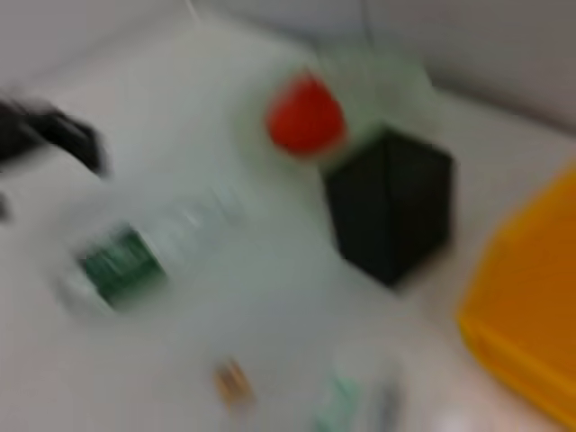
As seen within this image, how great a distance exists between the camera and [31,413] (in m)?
0.441

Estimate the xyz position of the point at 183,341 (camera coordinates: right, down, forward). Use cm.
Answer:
(-9.2, 10.3, 45.3)

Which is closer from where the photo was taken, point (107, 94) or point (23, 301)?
point (23, 301)

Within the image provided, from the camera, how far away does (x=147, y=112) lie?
72.7 cm

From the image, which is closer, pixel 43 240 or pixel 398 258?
pixel 398 258

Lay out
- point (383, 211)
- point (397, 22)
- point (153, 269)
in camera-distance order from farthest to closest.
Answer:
1. point (397, 22)
2. point (153, 269)
3. point (383, 211)

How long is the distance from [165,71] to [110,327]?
44.3 cm

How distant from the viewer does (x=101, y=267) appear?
0.508 m

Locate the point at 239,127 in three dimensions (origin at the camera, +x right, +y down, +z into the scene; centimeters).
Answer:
(-6.3, -10.5, 63.6)

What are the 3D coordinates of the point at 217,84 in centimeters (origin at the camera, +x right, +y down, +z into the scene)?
(-10.4, -18.1, 74.3)

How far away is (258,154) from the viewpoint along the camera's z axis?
612 mm

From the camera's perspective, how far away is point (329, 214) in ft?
1.461

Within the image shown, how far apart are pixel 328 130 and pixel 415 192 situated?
21.7 cm

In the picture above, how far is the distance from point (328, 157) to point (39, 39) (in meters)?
0.545

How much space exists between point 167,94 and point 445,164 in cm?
46.4

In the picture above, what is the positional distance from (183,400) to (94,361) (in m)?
0.090

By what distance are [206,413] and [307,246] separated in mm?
169

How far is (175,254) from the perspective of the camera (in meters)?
0.525

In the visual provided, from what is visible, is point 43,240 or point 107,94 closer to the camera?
point 43,240

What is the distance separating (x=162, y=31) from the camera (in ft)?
2.930

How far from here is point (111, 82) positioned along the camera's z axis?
0.805 meters

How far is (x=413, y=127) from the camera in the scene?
2.004 ft

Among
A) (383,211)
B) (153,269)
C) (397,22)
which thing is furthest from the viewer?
(397,22)
